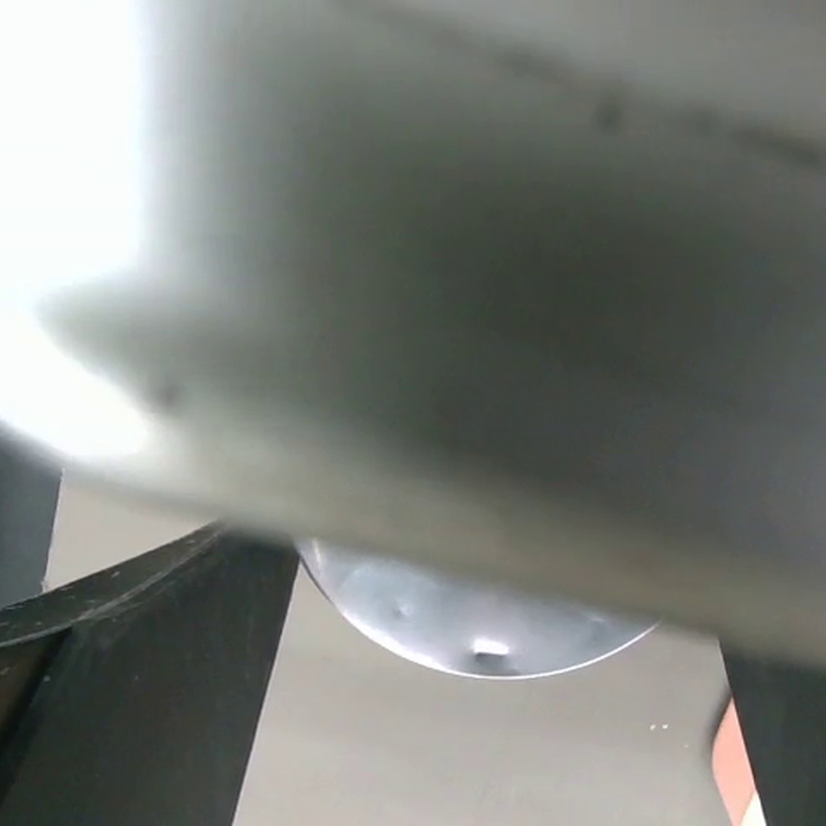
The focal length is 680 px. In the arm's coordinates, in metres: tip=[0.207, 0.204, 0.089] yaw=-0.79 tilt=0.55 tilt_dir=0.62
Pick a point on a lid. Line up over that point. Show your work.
Lid: pixel (477, 628)
Where the gripper would land: (475, 402)
Offset right in the picture ~ -0.006 m
Offset up in the picture ~ -0.012 m
Picture right, in the arm's axes = (cos(yaw), sin(yaw)) = (cos(-0.79), sin(-0.79)) = (0.704, -0.710)
Picture up, in the arm's axes = (-sin(yaw), cos(yaw)) = (0.710, 0.704)
Move = offset right * picture right + offset up * picture up = -0.006 * (0.704, -0.710) + (-0.012) * (0.710, 0.704) = (-0.013, -0.004) m
Goal = tip + move = (0.207, 0.204) + (-0.013, -0.004) = (0.194, 0.200) m
Length of the move = sqrt((-0.013)**2 + (-0.004)**2) = 0.014 m
Already lined up (within 0.02 m)? 0.014 < 0.02, so yes
